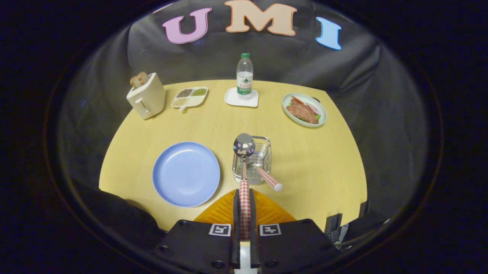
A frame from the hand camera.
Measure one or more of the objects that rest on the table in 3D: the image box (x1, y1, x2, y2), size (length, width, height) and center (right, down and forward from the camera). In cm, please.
- blue plate: [152, 142, 220, 207]; [21.0, 20.7, 1.8]; [-17.0, 11.4, 30.4] cm

